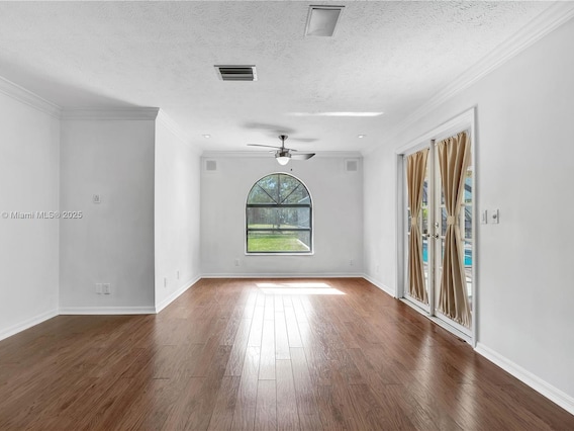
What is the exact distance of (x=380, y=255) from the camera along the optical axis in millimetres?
6743

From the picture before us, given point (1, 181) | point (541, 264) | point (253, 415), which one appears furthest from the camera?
point (1, 181)

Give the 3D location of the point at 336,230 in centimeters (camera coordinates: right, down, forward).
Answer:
(104, 31, 787)

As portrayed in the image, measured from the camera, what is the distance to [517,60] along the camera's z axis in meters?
2.94

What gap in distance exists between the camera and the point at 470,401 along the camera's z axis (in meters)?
2.51

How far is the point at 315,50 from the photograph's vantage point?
3.03m

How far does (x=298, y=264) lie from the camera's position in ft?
25.6

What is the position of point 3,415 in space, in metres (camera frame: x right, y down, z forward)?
(-1.79, 1.26, 2.27)

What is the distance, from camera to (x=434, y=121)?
4431 millimetres

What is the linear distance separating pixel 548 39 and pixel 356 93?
1.83 meters

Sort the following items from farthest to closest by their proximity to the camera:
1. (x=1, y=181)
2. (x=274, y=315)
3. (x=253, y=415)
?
(x=274, y=315), (x=1, y=181), (x=253, y=415)

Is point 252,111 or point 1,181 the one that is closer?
point 1,181

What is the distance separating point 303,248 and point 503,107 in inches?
210

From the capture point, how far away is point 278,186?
7.97 meters

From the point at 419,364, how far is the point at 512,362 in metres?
0.69

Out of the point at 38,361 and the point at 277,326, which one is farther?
the point at 277,326

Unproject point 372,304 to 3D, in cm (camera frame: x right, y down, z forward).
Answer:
(124, 129, 540)

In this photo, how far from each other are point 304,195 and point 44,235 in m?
4.92

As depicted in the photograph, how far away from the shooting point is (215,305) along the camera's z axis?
5252 millimetres

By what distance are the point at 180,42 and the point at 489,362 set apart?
3.68 m

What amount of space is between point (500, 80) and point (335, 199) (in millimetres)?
4855

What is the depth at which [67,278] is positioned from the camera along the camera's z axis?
469 cm

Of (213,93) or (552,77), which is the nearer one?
(552,77)
